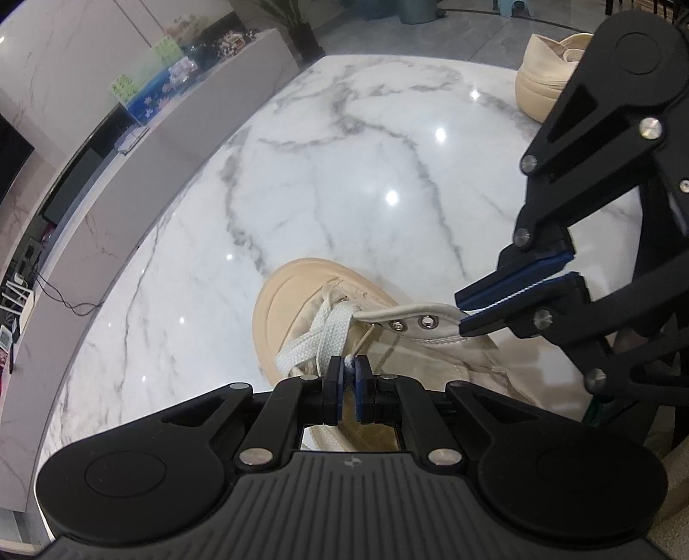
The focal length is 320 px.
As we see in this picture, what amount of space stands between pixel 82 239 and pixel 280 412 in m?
1.441

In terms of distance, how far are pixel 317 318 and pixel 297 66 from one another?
1713mm

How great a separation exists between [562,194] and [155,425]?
0.135 metres

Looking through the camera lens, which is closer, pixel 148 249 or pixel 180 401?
pixel 180 401

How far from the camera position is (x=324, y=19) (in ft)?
5.043

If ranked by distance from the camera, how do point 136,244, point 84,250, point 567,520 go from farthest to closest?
point 136,244
point 84,250
point 567,520

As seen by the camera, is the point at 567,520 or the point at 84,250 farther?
the point at 84,250

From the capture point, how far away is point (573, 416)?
16.8 cm

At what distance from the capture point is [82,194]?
43.32 inches

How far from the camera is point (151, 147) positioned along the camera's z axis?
107.0 cm

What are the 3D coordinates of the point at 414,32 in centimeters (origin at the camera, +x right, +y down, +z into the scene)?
(34.4, -135.9, 129.2)

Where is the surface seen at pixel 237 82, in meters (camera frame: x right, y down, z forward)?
(-0.523, -0.941, 1.201)

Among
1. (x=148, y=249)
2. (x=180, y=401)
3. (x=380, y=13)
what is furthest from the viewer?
(x=380, y=13)

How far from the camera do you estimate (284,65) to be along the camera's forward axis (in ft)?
4.352

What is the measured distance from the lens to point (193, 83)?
1123 mm

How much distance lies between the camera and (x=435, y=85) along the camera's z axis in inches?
14.40

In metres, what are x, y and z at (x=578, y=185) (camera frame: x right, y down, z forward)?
(0.072, -0.032, 0.079)

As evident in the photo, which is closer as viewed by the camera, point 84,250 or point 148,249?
point 148,249

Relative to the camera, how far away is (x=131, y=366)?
33.0 centimetres

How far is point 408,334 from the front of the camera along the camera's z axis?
15.3 cm

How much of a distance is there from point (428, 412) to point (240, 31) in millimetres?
1790

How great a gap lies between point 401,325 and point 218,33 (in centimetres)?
172.0

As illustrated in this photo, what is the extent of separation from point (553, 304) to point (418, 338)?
2.84 inches
